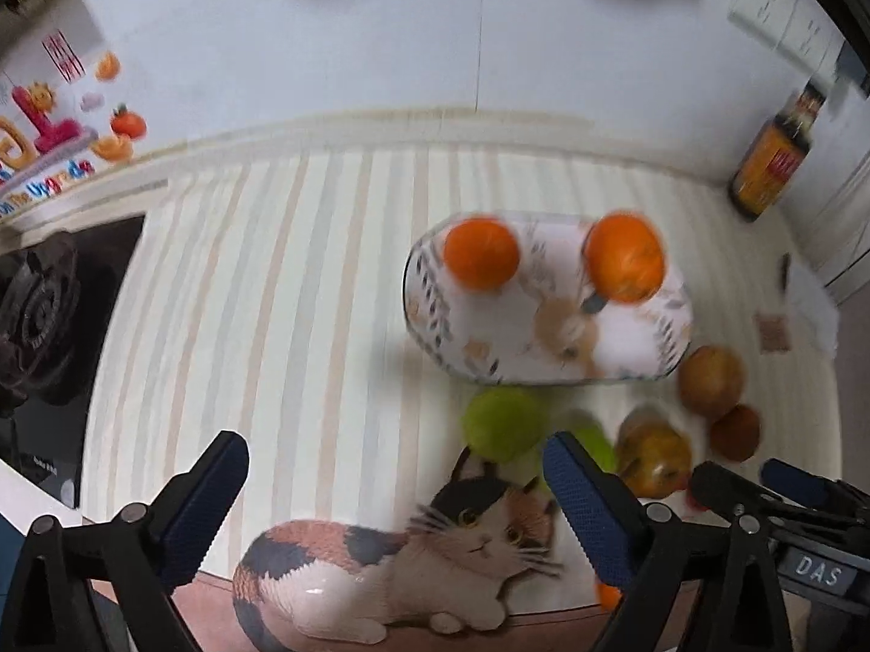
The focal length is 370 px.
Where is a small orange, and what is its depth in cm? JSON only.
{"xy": [480, 252], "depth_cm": 28.0}
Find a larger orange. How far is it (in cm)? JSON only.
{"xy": [625, 249], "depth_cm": 24.6}
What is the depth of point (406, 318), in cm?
29.2
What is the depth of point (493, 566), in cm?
23.9
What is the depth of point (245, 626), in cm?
23.0
